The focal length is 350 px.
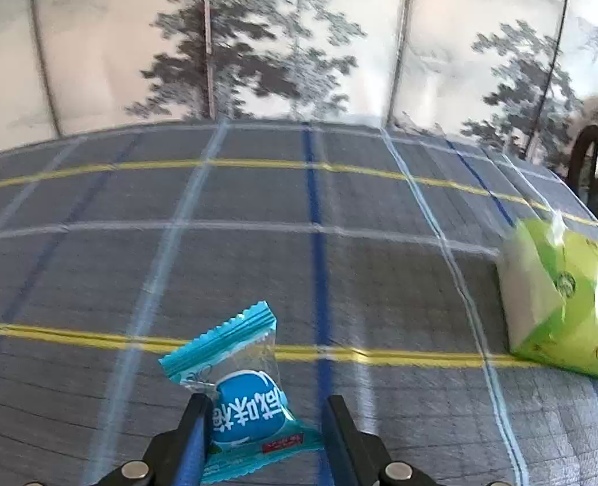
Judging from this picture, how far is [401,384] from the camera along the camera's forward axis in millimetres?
166

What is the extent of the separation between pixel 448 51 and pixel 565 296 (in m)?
0.904

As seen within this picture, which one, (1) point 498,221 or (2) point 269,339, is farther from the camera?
(1) point 498,221

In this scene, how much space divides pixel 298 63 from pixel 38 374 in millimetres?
870

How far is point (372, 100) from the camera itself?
36.19 inches

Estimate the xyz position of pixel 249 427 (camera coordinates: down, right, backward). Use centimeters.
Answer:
(5.5, -1.4, -9.5)

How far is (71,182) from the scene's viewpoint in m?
0.312

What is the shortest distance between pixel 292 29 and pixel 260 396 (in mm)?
877

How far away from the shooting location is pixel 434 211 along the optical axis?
1.000 ft

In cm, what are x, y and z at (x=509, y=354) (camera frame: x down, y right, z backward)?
(6.3, 13.5, -18.6)

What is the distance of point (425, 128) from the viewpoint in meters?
0.977

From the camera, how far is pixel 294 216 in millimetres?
273

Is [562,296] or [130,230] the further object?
[130,230]

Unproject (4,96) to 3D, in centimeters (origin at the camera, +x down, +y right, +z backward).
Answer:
(-50.1, -84.3, -71.7)

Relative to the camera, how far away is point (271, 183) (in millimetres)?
312

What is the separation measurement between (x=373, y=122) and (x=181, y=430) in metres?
1.006

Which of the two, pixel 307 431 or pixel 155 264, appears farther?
pixel 155 264

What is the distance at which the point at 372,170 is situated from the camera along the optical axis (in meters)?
0.353

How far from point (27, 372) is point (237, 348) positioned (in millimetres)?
140

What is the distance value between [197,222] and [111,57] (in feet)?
2.597

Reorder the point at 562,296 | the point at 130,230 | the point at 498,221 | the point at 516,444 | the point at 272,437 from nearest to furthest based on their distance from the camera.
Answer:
the point at 272,437, the point at 516,444, the point at 562,296, the point at 130,230, the point at 498,221

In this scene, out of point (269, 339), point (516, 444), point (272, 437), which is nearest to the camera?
point (272, 437)

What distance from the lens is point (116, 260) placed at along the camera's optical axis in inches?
8.73
